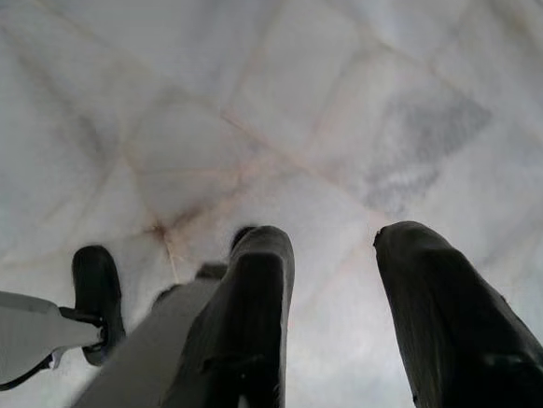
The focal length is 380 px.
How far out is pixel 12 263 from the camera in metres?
0.64

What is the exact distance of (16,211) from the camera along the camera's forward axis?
2.092ft

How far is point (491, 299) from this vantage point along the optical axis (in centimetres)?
6.4

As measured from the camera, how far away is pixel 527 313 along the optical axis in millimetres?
635

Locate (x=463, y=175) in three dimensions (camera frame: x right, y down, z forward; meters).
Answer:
(0.329, -0.050, 0.637)

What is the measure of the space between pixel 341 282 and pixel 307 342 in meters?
0.12

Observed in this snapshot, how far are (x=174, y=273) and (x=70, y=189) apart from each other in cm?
22.3

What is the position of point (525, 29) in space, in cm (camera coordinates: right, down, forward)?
(43.6, -29.9, 63.7)

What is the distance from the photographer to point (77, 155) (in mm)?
636

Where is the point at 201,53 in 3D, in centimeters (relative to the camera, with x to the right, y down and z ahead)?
(-11.6, -25.0, 63.3)

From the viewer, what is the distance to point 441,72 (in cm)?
63.6

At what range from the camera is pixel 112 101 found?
0.64 meters

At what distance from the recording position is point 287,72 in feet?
2.08

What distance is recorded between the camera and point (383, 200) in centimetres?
63.4

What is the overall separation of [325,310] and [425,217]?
233 mm

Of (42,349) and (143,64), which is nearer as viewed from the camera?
(42,349)

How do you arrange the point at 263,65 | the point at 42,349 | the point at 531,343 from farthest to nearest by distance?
1. the point at 263,65
2. the point at 42,349
3. the point at 531,343

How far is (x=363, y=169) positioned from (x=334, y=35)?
0.753 ft

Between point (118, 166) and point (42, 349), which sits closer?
point (42, 349)

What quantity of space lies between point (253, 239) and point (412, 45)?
660 millimetres

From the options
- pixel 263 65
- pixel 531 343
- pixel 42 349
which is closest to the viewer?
pixel 531 343

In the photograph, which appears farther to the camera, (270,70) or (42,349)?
(270,70)

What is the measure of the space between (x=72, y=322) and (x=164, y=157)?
284 mm
